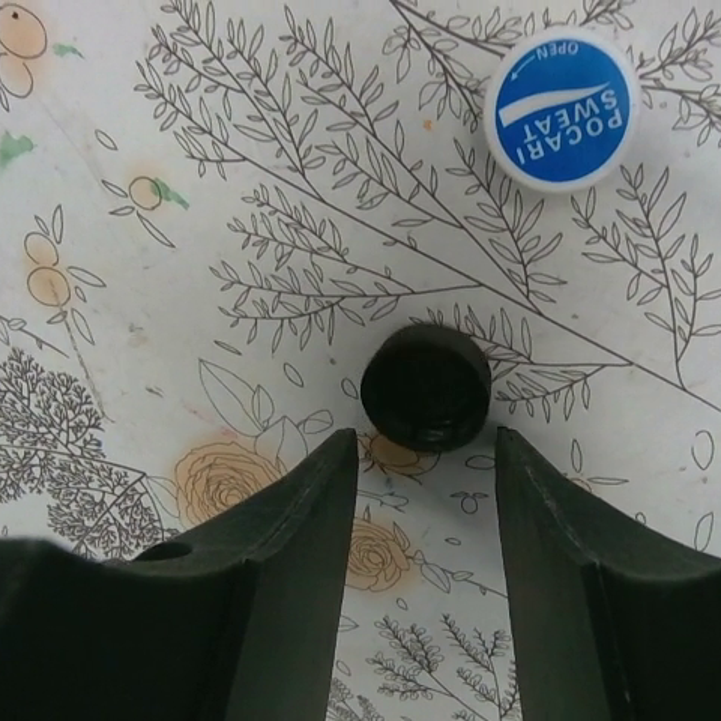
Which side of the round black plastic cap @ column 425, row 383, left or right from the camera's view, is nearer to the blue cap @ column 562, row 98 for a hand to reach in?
Right
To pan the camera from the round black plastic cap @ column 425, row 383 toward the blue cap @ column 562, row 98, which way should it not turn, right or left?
Left
